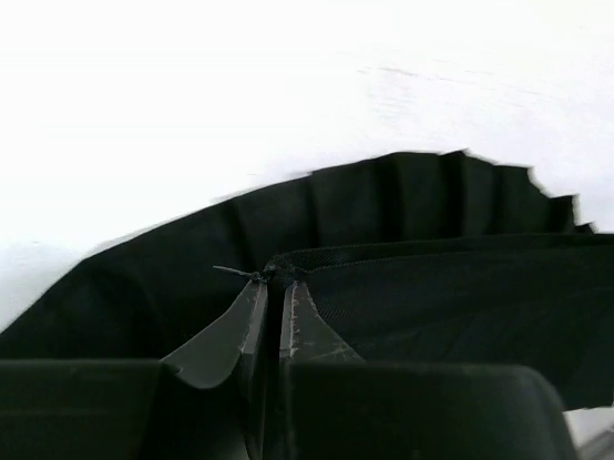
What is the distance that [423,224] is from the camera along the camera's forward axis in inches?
12.24

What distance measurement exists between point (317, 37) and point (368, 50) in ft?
0.148

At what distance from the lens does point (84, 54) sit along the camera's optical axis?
0.210 meters

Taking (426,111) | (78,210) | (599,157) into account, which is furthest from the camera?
(599,157)

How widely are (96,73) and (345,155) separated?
15.6cm

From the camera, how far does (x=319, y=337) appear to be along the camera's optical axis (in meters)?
0.093

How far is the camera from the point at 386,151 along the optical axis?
12.55 inches

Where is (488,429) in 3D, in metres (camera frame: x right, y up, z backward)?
(0.013, -0.014, -0.031)

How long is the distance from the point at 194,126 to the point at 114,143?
44mm

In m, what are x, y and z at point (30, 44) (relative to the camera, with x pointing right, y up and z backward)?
(-0.127, 0.085, -0.198)

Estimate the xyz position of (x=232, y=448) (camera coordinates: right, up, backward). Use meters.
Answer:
(-0.011, -0.033, -0.065)

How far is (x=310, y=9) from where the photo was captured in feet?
0.938

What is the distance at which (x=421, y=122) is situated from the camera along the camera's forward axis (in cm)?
33.9

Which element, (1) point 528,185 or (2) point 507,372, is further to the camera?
(1) point 528,185

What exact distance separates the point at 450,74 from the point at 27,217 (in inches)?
12.62

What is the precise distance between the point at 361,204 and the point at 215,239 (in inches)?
4.11

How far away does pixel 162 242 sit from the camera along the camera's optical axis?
0.737 feet

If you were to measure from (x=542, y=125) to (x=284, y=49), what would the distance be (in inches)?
11.53

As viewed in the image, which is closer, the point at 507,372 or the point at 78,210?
the point at 507,372

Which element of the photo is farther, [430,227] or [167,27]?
[430,227]

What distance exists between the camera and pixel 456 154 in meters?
0.339

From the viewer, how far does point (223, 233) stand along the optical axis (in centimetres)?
24.2

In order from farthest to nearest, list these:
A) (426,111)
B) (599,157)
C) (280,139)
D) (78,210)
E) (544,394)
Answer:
(599,157) > (426,111) > (280,139) > (78,210) > (544,394)
